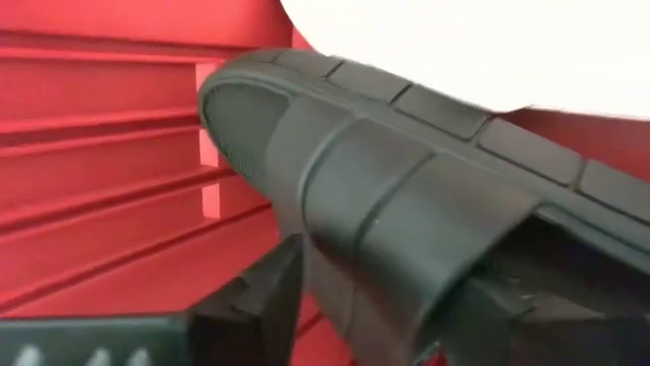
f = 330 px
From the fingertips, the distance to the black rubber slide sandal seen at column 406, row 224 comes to three centimetres.
